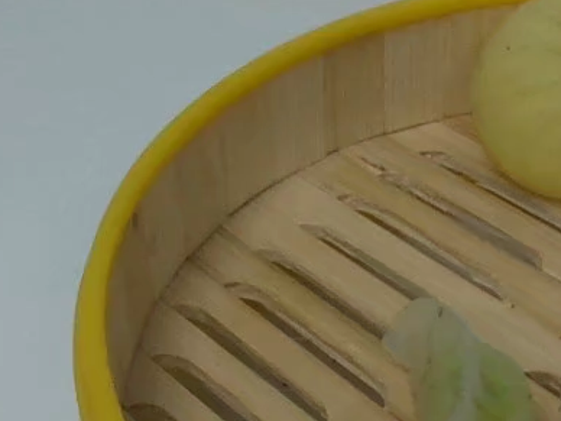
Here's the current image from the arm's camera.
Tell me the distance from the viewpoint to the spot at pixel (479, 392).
The camera is 26.1 centimetres from the spot at pixel (479, 392).
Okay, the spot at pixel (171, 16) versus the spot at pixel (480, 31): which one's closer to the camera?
Looks like the spot at pixel (480, 31).
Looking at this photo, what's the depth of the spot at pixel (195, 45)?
It's roughly 43.7 centimetres from the lens.
